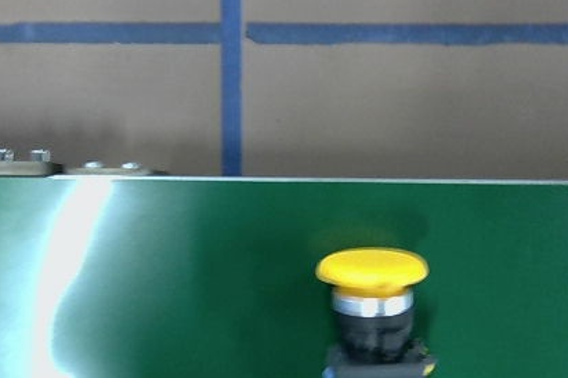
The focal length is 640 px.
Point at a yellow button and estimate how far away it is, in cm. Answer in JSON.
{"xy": [376, 271], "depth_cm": 24.2}
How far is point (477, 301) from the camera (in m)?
0.260
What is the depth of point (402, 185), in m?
0.253
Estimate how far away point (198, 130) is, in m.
0.318
